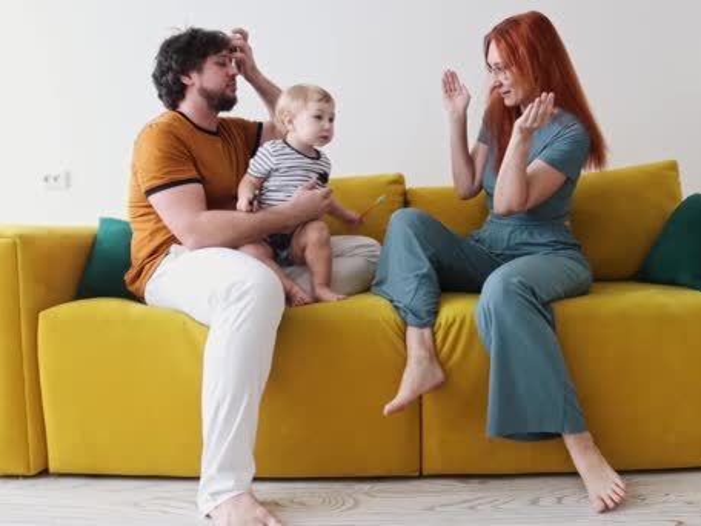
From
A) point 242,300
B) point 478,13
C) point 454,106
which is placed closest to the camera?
point 242,300

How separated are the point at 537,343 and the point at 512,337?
2.1 inches

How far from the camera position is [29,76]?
275cm

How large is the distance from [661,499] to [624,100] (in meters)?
1.68

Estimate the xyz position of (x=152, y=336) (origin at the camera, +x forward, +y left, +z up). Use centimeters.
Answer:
(156, 45, -17)

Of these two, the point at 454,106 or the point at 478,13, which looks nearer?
the point at 454,106

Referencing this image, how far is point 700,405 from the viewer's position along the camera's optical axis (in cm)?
151

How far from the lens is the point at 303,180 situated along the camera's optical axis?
5.85 ft

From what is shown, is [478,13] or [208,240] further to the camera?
[478,13]

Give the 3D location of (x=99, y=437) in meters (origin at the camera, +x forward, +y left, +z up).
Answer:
(1.59, 0.58, -0.40)

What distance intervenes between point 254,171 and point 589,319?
922 mm

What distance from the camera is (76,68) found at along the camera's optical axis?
272 centimetres

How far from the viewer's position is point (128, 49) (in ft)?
8.85

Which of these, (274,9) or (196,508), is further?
(274,9)

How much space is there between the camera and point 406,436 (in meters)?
1.54

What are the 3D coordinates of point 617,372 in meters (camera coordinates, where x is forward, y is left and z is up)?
(1.50, -0.61, -0.25)

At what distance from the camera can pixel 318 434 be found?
1540 millimetres

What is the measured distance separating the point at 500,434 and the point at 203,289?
0.71 m

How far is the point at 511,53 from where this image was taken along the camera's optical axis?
71.3 inches

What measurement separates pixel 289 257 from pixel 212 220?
294 mm

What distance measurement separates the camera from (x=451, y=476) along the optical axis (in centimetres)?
157

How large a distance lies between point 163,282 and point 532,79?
110 cm

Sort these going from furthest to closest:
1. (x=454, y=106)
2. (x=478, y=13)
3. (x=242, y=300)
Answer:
(x=478, y=13)
(x=454, y=106)
(x=242, y=300)
